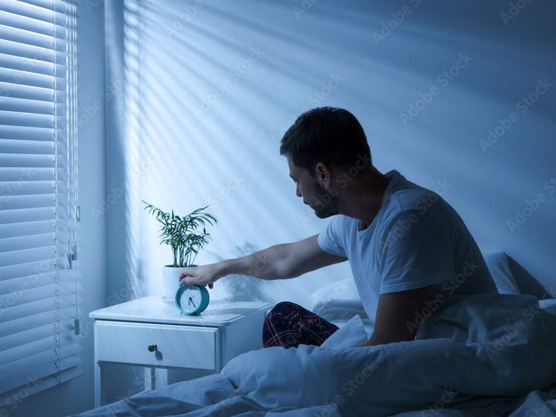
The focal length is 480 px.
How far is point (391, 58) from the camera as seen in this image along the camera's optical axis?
191cm

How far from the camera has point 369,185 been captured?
1.24 m

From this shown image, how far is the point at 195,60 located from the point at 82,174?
73 cm

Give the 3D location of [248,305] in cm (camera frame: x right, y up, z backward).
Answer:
(-12, -40, -198)

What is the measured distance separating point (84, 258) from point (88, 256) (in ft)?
0.10

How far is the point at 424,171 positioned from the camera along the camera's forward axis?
6.13 ft

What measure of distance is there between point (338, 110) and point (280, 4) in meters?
0.98

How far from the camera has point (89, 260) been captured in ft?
7.19

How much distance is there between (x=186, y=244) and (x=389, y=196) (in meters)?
1.08

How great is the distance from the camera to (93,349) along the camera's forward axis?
7.19 feet

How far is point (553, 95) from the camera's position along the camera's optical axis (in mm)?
1737

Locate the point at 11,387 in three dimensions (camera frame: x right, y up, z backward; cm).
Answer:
(-97, -66, -172)

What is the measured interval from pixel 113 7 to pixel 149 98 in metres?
0.48

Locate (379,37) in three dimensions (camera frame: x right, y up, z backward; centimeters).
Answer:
(41, 68, -192)

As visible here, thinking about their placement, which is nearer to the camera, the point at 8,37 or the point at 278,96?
the point at 8,37

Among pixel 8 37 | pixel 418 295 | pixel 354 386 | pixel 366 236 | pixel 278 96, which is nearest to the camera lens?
pixel 354 386

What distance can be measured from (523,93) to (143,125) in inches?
63.3

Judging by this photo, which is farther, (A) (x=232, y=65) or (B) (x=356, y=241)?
(A) (x=232, y=65)

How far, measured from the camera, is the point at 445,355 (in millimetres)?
839

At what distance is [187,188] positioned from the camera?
7.19 ft

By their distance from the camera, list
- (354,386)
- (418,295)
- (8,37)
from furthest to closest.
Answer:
(8,37) > (418,295) > (354,386)

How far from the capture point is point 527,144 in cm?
176

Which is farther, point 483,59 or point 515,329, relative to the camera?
point 483,59
